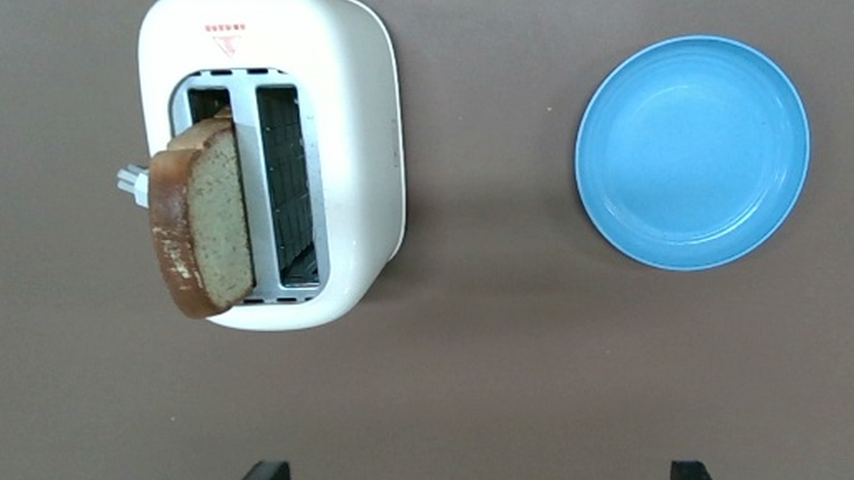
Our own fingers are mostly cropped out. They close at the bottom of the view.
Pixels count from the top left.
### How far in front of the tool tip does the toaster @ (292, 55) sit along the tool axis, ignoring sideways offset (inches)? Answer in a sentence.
Projected onto the approach axis, the distance from the fingertips to the toaster @ (292, 55) comes to 9.1 inches.

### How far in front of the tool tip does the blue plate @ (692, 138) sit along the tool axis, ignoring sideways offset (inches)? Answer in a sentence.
Projected onto the approach axis, the distance from the fingertips to the blue plate @ (692, 138) comes to 15.8 inches.

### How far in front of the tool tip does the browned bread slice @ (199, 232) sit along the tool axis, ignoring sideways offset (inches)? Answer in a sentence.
Projected onto the approach axis, the distance from the fingertips to the browned bread slice @ (199, 232) comes to 7.4 inches.

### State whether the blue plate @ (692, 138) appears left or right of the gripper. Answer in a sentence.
Compared with the jaws, the blue plate @ (692, 138) is off to the right.

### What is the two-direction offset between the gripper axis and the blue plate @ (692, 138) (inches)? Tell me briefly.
Move the gripper 6.1 inches right and 4.3 inches up.

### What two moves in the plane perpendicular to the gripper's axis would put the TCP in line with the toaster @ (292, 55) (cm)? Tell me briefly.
The gripper should go 12.8 centimeters left and 14.8 centimeters up.

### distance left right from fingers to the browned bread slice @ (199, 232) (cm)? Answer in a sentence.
I need to move sideways to line up with the browned bread slice @ (199, 232), and the move is 16.6 centimeters left.

